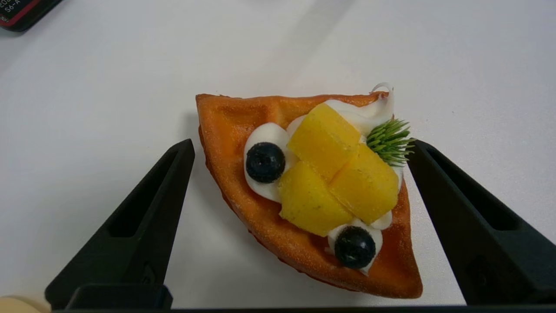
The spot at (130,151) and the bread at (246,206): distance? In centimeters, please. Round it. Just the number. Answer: 8
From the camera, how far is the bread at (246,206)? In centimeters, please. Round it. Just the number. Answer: 10
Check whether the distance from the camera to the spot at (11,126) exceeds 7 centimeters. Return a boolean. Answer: True
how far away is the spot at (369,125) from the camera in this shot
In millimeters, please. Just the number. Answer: 97
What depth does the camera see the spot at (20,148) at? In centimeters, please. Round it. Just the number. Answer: 14
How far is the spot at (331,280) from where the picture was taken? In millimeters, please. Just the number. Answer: 97
